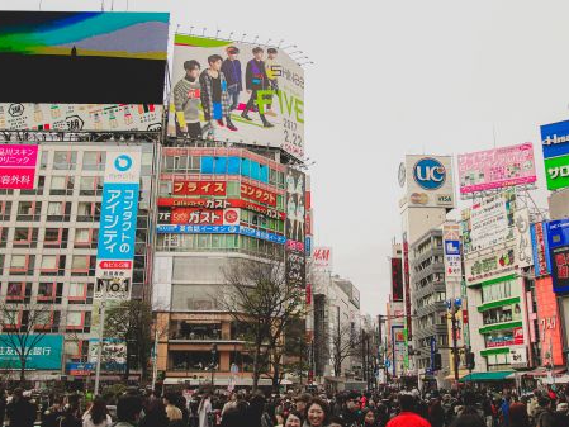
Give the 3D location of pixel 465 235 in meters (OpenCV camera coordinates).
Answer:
(19.96, 2.37, 63.42)

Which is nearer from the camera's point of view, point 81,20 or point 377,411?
point 377,411

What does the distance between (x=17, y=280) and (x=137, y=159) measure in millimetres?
17359

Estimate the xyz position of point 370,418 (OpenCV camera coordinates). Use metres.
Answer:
(1.57, 3.74, 10.54)

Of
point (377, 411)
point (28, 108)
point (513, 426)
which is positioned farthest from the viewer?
point (28, 108)

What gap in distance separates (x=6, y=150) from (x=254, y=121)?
25177 millimetres

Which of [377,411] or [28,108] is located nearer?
[377,411]

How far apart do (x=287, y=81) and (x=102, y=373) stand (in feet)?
123

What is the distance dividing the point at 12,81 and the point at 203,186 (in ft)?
77.3

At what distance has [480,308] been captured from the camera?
60.9m

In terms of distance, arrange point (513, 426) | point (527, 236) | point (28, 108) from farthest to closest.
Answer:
point (28, 108) > point (527, 236) > point (513, 426)

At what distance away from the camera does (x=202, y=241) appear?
60354 mm

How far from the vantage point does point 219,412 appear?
64.3 feet

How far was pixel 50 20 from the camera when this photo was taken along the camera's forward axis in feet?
214

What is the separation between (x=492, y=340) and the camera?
193 feet

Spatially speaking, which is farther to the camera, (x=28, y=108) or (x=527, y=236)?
(x=28, y=108)

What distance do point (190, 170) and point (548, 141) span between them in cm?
3622

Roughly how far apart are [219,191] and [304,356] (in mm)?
19599

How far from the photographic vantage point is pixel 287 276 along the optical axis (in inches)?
2280

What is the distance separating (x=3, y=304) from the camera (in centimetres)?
5628

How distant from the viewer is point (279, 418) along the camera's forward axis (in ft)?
40.4

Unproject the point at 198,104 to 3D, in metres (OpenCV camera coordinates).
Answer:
(-9.50, -12.03, 64.61)

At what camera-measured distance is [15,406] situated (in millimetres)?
12227
